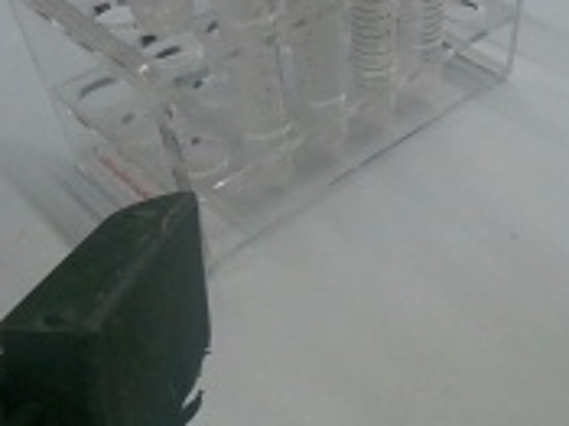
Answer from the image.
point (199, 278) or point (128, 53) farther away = point (128, 53)
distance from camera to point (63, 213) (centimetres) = 25.5
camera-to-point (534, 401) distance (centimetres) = 18.1
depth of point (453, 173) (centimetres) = 24.9
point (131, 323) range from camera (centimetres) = 8.1
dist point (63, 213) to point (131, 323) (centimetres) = 18.4
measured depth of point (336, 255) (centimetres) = 22.7
